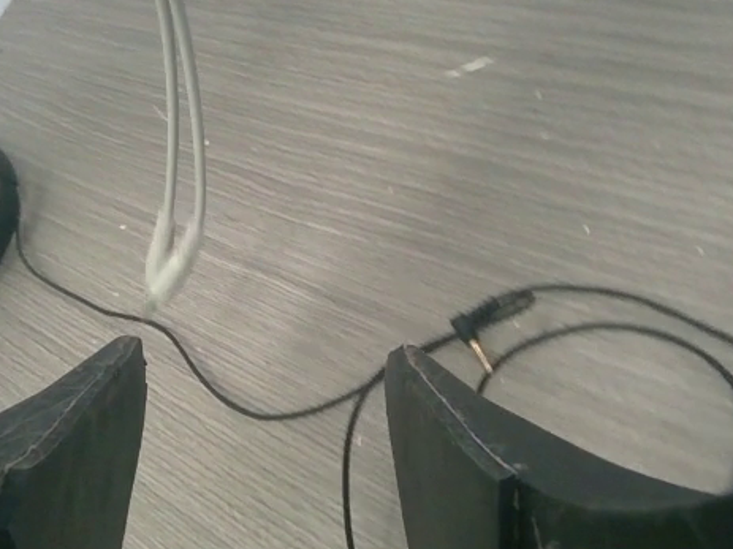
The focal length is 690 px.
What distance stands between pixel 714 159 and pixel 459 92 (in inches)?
4.84

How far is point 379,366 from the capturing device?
1.051 feet

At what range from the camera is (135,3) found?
1.625 ft

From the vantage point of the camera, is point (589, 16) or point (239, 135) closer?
point (589, 16)

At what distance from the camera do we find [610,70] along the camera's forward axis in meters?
0.346

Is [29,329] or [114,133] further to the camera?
[114,133]

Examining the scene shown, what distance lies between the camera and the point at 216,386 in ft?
1.123

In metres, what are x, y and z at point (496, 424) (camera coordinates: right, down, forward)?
(0.018, 0.021, 0.099)

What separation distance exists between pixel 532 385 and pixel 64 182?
1.074ft

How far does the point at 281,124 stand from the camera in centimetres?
40.0

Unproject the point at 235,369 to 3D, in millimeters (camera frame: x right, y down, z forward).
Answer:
(-67, 48, 343)

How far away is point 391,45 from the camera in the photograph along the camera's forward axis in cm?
39.7

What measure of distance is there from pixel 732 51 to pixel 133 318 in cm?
32.3

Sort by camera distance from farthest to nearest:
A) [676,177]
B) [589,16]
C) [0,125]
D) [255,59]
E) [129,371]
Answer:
[0,125] → [255,59] → [589,16] → [676,177] → [129,371]

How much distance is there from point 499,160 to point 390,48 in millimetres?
103

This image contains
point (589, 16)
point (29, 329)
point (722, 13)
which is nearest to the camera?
point (722, 13)

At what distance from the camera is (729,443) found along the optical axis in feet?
0.877

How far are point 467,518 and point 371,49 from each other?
1.147 ft

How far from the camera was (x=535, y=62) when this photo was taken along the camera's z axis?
36.1cm

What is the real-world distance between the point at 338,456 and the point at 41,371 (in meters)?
0.194

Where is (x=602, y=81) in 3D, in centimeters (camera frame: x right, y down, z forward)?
(11.1, -9.3, 34.5)

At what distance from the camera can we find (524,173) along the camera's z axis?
1.107 feet

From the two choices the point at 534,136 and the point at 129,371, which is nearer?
the point at 129,371
